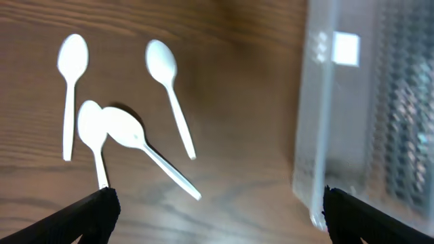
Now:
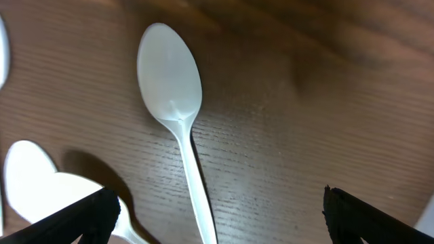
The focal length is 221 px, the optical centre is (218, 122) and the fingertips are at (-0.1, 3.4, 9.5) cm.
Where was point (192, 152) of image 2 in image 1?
[174, 95]
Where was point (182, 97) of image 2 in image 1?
[167, 69]
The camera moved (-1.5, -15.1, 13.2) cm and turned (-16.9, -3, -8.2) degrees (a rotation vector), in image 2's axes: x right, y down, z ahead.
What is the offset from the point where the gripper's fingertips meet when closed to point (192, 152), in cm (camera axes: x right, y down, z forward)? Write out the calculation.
Match in image 1: (174, 95)
Lens distortion: small
Corrected for the turn = (174, 95) rotated by (16.9, 3, 8.2) degrees = (192, 19)
Disparity in y = 19 − 152 = -133 px
Pixels from centre = 19 − 122 = -103 px
Depth = (focal length × move down − pixels from centre × move ahead) / disparity = (221 × (-15.1) − (-103) × 13.2) / (-133) = (-3337.1 − (-1359.6)) / (-133) = -1977.5 / (-133) = 14.9 cm
Right of the camera = (x − centre x) × depth / focal length = (192 − 218) × 14.9 / 221 = -1.8 cm
Down from the camera = (y − centre y) × depth / focal length = (152 − 122) × 14.9 / 221 = 2.0 cm
From the fingertips = (right, down, depth) − fingertips = (-1.8, 2.0, 14.9) − (-0.1, 3.4, 9.5) = (-1.7, -1.4, 5.4) cm
Between the fingers? no
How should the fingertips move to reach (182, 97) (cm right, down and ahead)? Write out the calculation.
Match in image 1: (167, 69)
Lens distortion: small
Corrected for the turn = (167, 69) rotated by (16.9, 3, 8.2) degrees = (187, -14)
Disparity in y = -14 − 97 = -111 px
Pixels from centre = -14 − 122 = -136 px
Depth = (focal length × move down − pixels from centre × move ahead) / disparity = (221 × (-15.1) − (-136) × 13.2) / (-111) = (-3337.1 − (-1795.2)) / (-111) = -1541.9 / (-111) = 13.9 cm
Right of the camera = (x − centre x) × depth / focal length = (182 − 218) × 13.9 / 221 = -2.3 cm
Down from the camera = (y − centre y) × depth / focal length = (97 − 122) × 13.9 / 221 = -1.6 cm
From the fingertips = (right, down, depth) − fingertips = (-2.3, -1.6, 13.9) − (-0.1, 3.4, 9.5) = (-2.2, -5.0, 4.4) cm
Between the fingers? no
